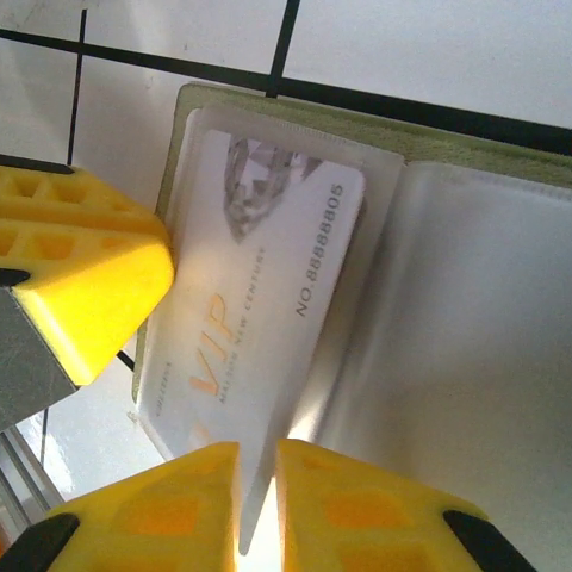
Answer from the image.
| Image vertical correction to aim the jaws at the pale credit card | up |
| fingertips to the pale credit card along approach axis (centimeters) | 3.6 |
| the pale credit card side-to-side offset from the jaws (centimeters; positive means right) | 0.2 |
